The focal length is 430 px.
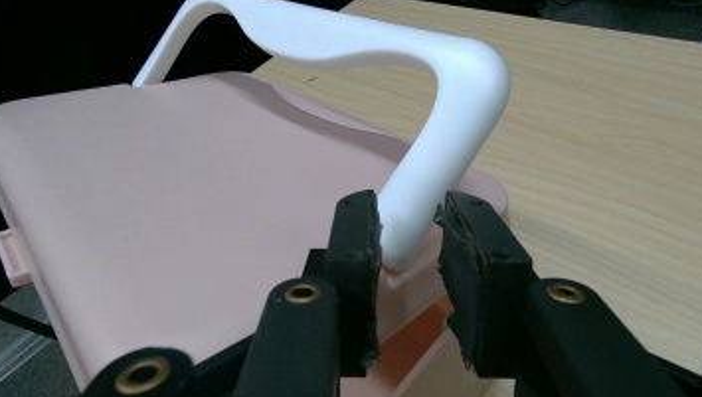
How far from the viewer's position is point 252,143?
18.3 cm

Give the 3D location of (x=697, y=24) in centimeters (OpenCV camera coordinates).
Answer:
(114.4, -57.6, 135.2)

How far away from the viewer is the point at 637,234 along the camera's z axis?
0.973 feet

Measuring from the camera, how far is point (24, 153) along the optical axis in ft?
0.619

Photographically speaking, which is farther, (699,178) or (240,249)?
(699,178)

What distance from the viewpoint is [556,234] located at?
0.315 meters

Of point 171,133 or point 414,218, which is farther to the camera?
point 171,133

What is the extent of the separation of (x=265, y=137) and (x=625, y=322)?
9.66 inches

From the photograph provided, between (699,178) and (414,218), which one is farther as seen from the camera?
(699,178)

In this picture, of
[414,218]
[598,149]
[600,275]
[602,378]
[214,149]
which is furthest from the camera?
[598,149]

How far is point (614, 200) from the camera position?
0.320m

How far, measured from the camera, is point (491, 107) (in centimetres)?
10.8

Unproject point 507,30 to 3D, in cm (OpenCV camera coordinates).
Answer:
(19.2, -20.7, 51.7)

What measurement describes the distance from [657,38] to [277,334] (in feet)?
1.748

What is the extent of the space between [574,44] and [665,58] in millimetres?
90

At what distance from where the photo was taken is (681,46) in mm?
415

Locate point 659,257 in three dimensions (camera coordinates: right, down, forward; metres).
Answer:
(0.211, 0.041, 0.281)

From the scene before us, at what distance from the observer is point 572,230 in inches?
12.36

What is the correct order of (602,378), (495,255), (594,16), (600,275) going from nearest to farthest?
1. (602,378)
2. (495,255)
3. (600,275)
4. (594,16)

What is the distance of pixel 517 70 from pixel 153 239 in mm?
433

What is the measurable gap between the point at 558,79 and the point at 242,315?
1.429 ft

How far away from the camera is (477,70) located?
0.353 feet

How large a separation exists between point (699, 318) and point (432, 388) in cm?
19.3
